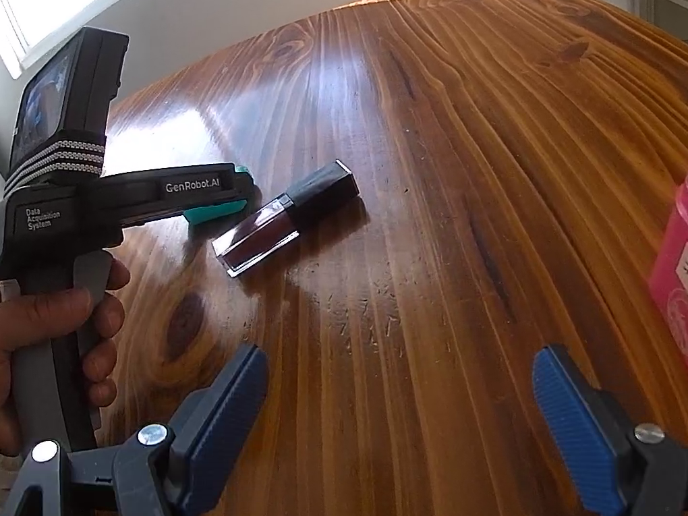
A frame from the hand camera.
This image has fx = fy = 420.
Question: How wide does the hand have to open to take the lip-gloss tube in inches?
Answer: 1.0 in

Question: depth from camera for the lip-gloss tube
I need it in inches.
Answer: 9.2 in

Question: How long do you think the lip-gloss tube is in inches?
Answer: 3.6 in

